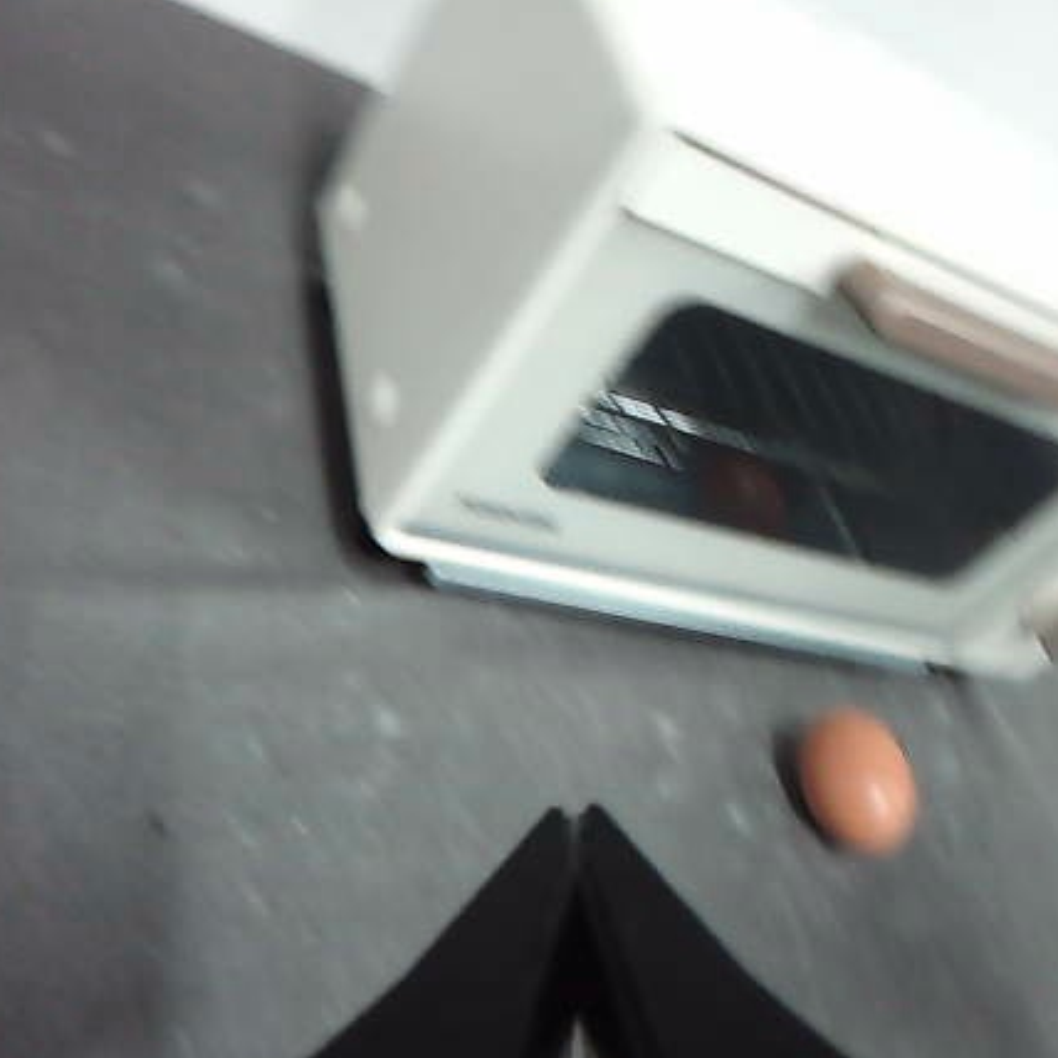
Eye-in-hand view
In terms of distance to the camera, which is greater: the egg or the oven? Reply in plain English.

The egg is farther.

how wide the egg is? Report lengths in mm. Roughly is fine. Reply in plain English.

It measures about 45 mm.

